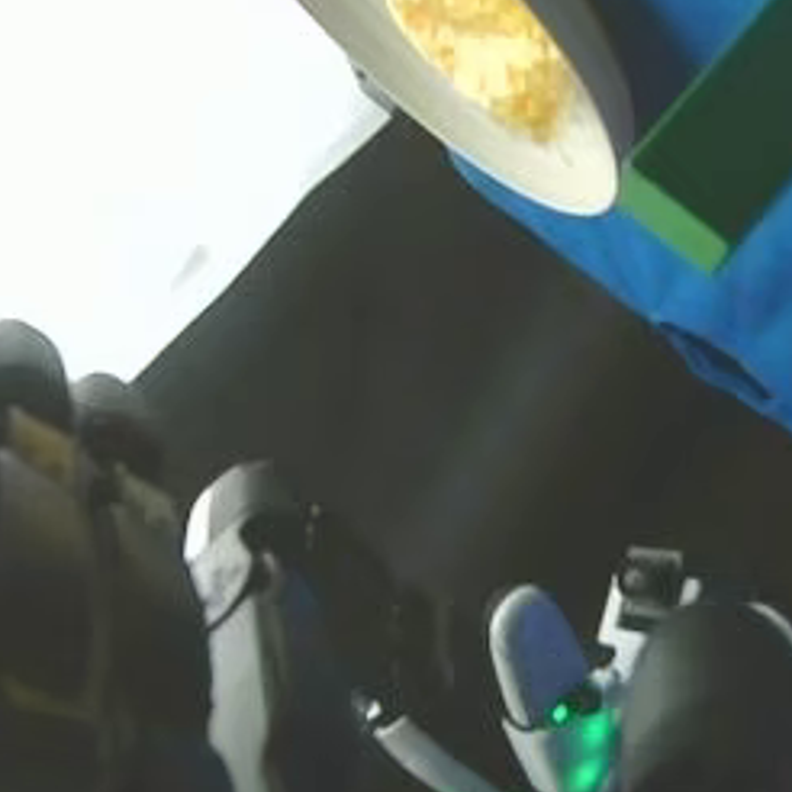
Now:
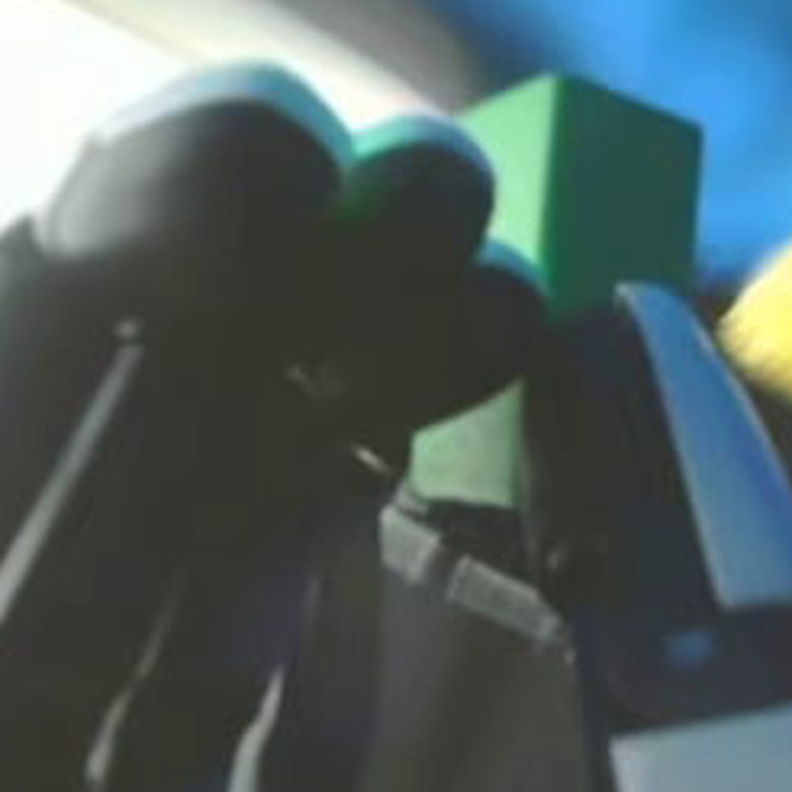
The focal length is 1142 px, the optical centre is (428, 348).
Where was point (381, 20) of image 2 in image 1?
[596, 64]
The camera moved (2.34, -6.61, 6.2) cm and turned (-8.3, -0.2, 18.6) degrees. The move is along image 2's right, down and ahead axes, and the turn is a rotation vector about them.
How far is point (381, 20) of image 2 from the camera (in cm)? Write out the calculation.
Same point in image 1: (596, 64)
Lens distortion: small
Without the rotation = (596, 64) rotated by (8.3, 0.2, -18.6) degrees = (477, -159)
Shift in y = -159 - 20 = -179 px
Pixels from centre = -159 - 348 = -507 px
Depth = (focal length · move down - pixels from centre · move ahead) / shift = (1142 · (-6.61) - (-507) · 6.2) / (-179) = (-7548.62 - (-3143.4)) / (-179) = -4405.22 / (-179) = 24.6 cm
